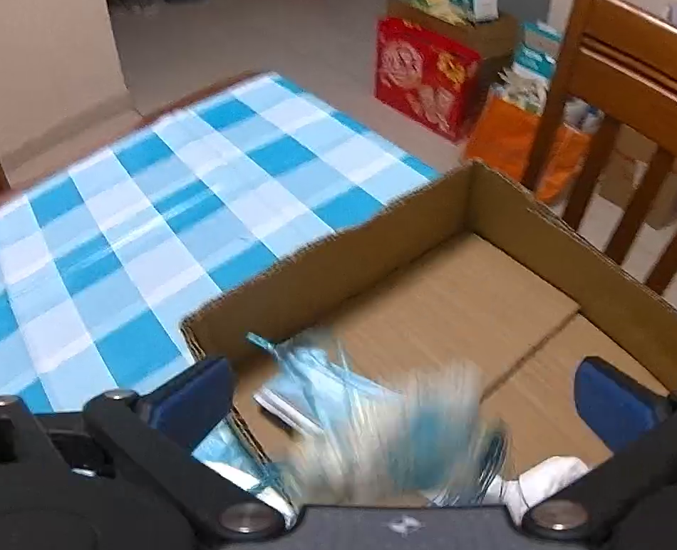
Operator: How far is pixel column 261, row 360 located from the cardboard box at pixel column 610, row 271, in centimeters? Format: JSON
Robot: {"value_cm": 24.9}
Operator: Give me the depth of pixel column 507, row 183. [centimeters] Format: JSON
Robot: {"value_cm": 37.7}
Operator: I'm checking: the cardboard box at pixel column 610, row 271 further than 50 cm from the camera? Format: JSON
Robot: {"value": false}
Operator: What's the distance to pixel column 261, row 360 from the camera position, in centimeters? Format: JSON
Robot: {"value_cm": 36.4}
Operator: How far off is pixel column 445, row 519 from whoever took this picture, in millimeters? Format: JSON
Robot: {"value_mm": 61}
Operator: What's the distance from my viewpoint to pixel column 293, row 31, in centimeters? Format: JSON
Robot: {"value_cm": 248.2}
